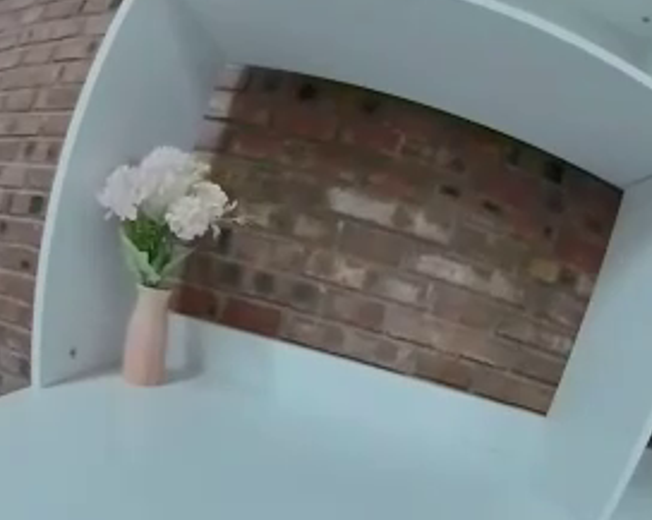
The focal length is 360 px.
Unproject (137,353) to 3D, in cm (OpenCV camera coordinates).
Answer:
(-25.3, 10.8, 47.0)

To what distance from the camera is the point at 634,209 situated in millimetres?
455

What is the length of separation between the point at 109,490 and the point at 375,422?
15.24 inches

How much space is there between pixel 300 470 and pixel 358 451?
98 millimetres

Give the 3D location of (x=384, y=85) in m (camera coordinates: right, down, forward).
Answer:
(0.079, -0.271, 0.571)

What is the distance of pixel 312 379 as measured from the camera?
1.823 feet

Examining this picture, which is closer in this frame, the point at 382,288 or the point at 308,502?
the point at 308,502

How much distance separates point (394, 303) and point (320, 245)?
16.2 cm

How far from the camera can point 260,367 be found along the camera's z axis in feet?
1.874

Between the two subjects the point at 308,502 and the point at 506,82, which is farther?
the point at 506,82

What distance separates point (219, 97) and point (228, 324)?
41.7cm

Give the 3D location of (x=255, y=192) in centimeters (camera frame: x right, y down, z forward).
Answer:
(-12.3, -11.9, 68.3)

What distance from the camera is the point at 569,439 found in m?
0.398

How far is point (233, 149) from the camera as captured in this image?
2.286ft

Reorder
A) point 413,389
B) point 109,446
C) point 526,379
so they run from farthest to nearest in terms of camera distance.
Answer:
point 526,379, point 413,389, point 109,446

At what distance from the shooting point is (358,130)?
2.177ft

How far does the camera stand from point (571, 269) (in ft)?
1.909

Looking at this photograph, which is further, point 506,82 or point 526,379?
point 526,379

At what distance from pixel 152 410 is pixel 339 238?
396 mm

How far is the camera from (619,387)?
341mm

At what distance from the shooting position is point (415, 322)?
61.8cm

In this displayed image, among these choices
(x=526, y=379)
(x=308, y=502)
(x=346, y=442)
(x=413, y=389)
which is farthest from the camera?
(x=526, y=379)

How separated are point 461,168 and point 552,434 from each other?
481mm
